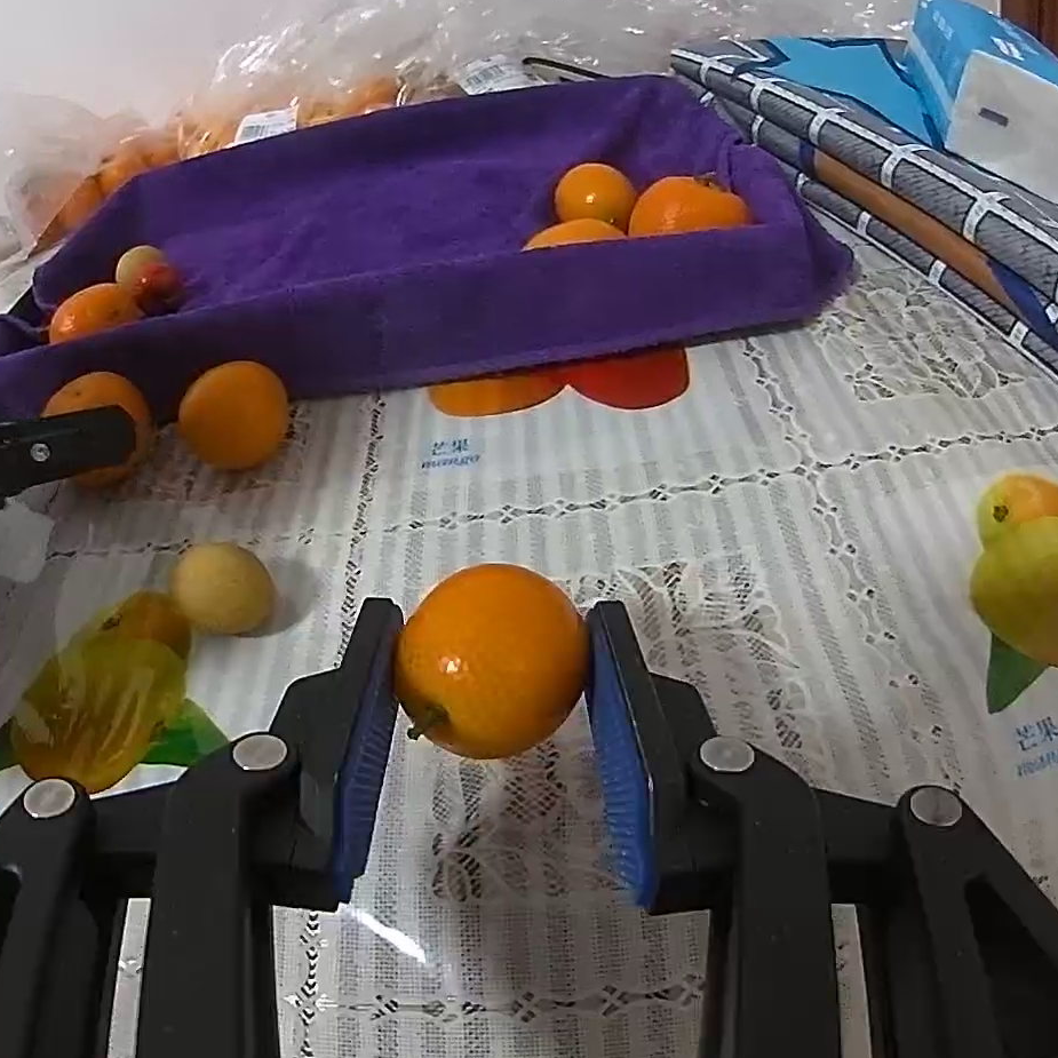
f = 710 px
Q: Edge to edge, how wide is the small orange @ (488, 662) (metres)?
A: 0.029 metres
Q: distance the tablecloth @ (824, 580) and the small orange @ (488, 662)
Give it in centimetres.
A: 9.2 centimetres
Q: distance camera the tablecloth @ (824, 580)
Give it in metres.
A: 0.150 metres
